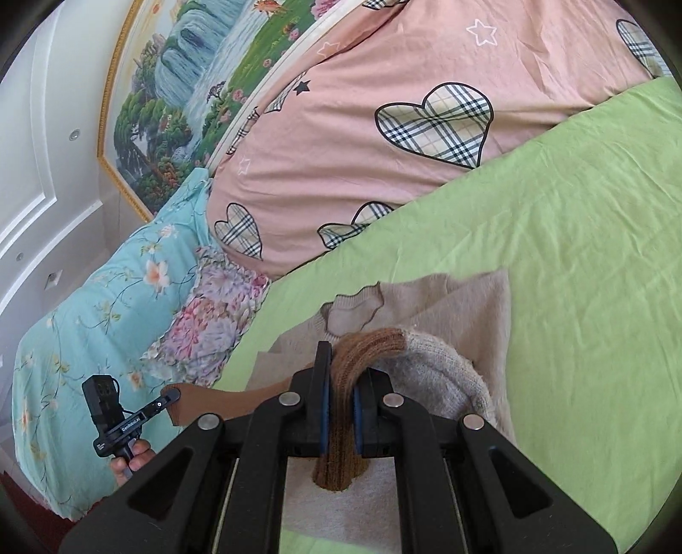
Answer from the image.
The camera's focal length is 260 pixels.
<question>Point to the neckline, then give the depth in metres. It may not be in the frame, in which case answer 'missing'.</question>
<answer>(354, 311), 0.43 m</answer>
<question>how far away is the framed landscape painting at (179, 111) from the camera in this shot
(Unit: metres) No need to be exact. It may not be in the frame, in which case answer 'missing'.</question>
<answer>0.76</answer>
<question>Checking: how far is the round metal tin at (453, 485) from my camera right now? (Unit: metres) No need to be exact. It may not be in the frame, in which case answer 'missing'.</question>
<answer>missing</answer>
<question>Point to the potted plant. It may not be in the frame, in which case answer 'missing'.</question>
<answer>missing</answer>
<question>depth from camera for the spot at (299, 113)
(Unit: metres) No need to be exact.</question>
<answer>0.44</answer>
